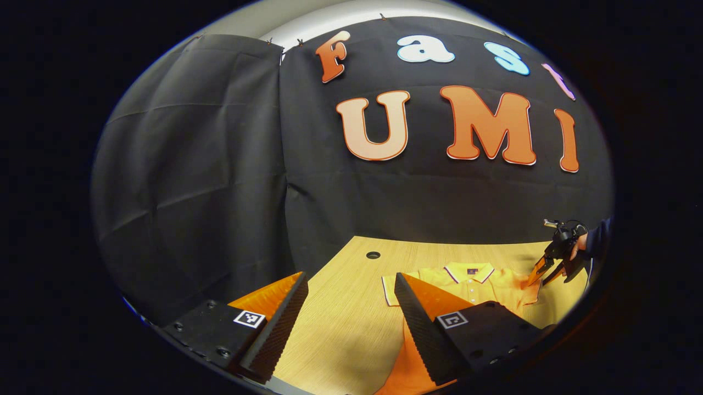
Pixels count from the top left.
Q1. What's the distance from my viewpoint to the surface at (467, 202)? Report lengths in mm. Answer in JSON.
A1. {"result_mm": 572}

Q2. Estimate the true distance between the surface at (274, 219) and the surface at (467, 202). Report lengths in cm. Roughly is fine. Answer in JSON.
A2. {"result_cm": 81}

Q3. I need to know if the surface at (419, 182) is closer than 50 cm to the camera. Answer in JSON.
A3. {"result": false}

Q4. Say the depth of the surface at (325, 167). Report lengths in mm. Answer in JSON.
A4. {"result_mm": 772}

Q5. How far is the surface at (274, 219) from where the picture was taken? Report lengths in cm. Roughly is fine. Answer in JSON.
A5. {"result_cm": 74}

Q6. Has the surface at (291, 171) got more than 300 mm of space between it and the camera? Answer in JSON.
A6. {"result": true}

